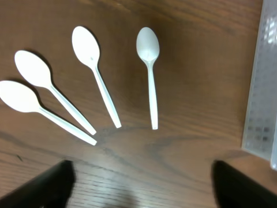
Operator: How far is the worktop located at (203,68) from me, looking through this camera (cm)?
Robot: The range from the camera to the worktop located at (203,68) is 31.2 centimetres.
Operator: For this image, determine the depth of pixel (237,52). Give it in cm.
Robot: The camera's distance to pixel (237,52) comes out to 31.8 centimetres.
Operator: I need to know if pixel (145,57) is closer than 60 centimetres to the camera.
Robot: yes
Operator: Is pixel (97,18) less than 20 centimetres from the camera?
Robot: no
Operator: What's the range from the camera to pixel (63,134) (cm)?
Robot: The range from the camera to pixel (63,134) is 29.5 centimetres.
